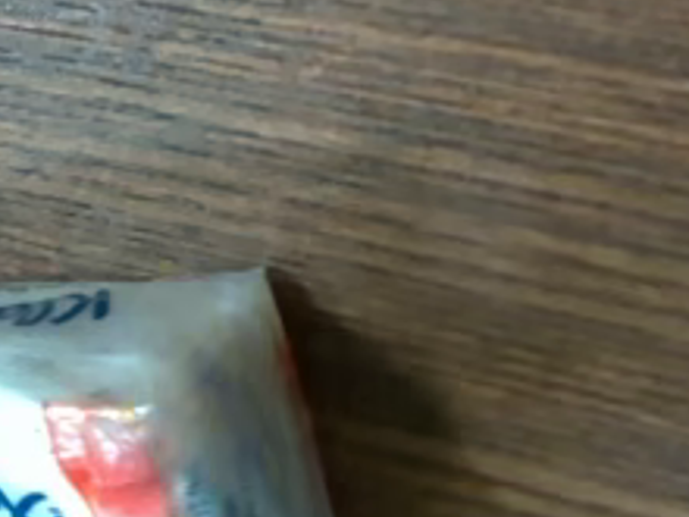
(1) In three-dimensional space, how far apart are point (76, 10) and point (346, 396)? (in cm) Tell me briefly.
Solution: Roughly 4.1 centimeters in a straight line.
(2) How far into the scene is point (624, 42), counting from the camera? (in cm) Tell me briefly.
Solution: 7.5 centimeters or so.
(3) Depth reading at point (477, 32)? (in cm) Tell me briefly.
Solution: 7.8 centimeters, roughly.
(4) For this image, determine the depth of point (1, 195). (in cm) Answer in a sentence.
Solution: I'd say 9.4 centimeters.
